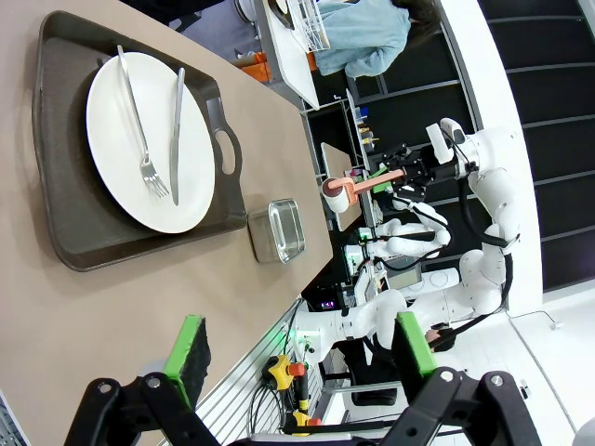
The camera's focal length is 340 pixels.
the spot at (556,33) distance from viewpoint (m) = 3.33
the spot at (138,51) distance from viewpoint (m) = 0.39
the white plate at pixel (150,139) distance from viewpoint (m) = 0.41
the spot at (449,308) distance from viewpoint (m) = 0.96
the spot at (516,55) distance from viewpoint (m) = 3.67
the spot at (271,103) distance from viewpoint (m) = 0.95
the spot at (474,116) z distance from camera (m) = 4.19
